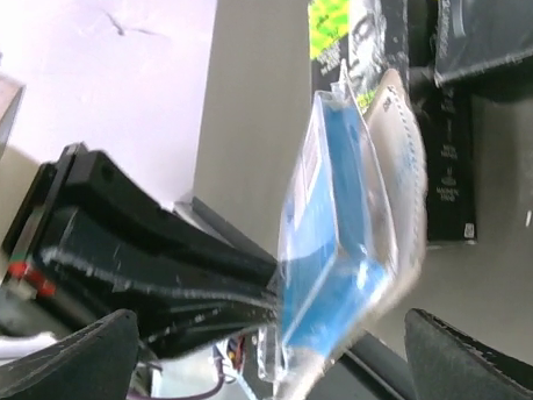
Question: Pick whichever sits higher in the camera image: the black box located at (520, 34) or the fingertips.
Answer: The black box located at (520, 34)

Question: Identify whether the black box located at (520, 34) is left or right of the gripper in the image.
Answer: Right

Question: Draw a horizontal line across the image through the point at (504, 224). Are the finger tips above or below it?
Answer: Below

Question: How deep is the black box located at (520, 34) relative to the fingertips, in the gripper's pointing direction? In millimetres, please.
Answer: 115 millimetres

